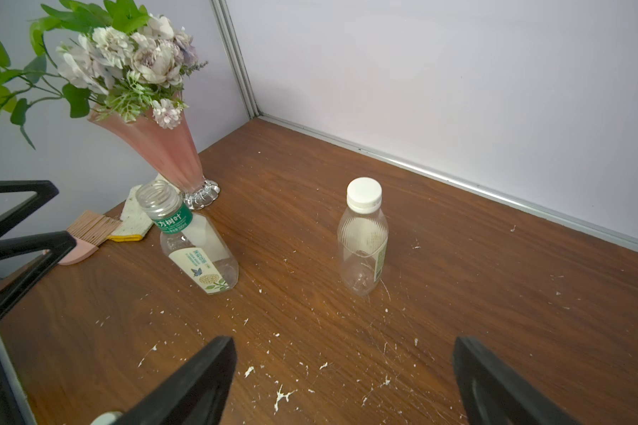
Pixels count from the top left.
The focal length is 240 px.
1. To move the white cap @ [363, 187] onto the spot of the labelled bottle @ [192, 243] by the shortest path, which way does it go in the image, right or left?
Left.
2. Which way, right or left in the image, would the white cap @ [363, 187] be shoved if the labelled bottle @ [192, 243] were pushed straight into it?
Right.
